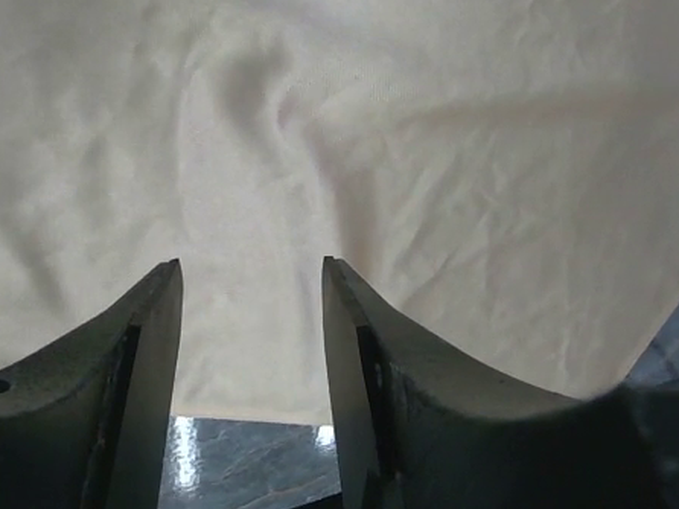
Along the approach direction, how far must the gripper still advance to reach the cloth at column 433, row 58?
Options: 5.4 centimetres | 11.9 centimetres | 2.5 centimetres
-> 11.9 centimetres
teleop check: sideways distance from claw to the cloth?
Options: left 7.4 centimetres | right 7.4 centimetres
-> right 7.4 centimetres
